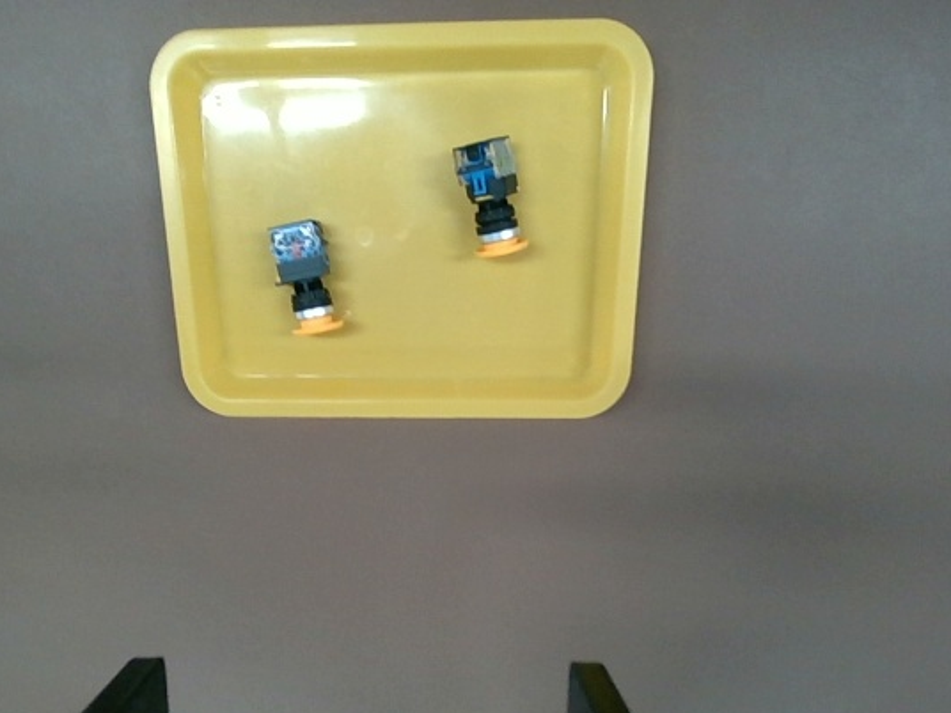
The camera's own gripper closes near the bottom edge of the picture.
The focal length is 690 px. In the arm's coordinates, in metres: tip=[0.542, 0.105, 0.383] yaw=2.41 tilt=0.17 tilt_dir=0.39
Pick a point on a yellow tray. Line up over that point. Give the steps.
Yellow tray: pixel (334, 125)
Going straight down, the gripper lands at: (437, 372)
Offset right in the image ≈ -0.071 m
Offset up in the image ≈ 0.179 m
Image right, in the arm's axes = (cos(yaw), sin(yaw)) = (cos(2.41), sin(2.41)) = (-0.744, 0.668)
Image up, in the arm's axes = (-sin(yaw), cos(yaw)) = (-0.668, -0.744)
Move = offset right × image right + offset up × image up = -0.071 × (-0.744, 0.668) + 0.179 × (-0.668, -0.744) = (-0.067, -0.181) m
Target = tip + move = (0.542, 0.105) + (-0.067, -0.181) = (0.475, -0.076) m
Distance to move = √((-0.067)² + (-0.181)²) = 0.193 m
Lined up before the move (within 0.02 m)? 0.193 ≥ 0.02, so no
